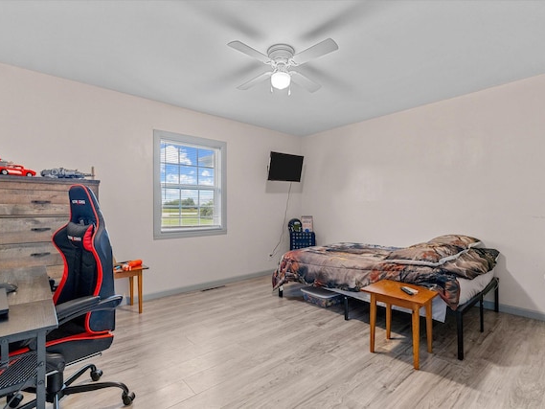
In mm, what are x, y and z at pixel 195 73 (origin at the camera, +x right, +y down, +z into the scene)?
(-800, -1370, 2959)

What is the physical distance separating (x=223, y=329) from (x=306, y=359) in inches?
37.0

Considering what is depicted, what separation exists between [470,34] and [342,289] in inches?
102

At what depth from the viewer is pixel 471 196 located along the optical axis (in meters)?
3.48

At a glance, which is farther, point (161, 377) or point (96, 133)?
point (96, 133)

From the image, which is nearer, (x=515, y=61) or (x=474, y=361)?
(x=474, y=361)

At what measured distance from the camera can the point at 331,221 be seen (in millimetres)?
5123

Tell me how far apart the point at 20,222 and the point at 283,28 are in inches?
107

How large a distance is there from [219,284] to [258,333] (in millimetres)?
1785

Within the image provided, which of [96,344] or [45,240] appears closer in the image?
[96,344]

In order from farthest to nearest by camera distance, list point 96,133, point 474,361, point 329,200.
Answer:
point 329,200 → point 96,133 → point 474,361

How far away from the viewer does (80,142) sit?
10.6 ft

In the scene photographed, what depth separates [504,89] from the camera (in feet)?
10.7

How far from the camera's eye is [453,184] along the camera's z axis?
3.64m

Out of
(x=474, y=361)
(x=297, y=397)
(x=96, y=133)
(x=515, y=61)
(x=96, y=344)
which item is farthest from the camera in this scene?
(x=96, y=133)

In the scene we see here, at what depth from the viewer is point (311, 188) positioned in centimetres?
545

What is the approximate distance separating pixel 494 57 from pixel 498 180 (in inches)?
53.9

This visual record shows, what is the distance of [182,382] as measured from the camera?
201 cm

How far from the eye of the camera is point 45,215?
2528mm

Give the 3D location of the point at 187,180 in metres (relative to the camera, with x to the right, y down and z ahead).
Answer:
(-1.28, -0.36, 4.26)

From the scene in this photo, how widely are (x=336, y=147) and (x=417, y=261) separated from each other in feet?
9.38

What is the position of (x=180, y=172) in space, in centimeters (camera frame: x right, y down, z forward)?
(-136, -47, 418)

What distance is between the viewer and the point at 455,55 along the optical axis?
2599 mm
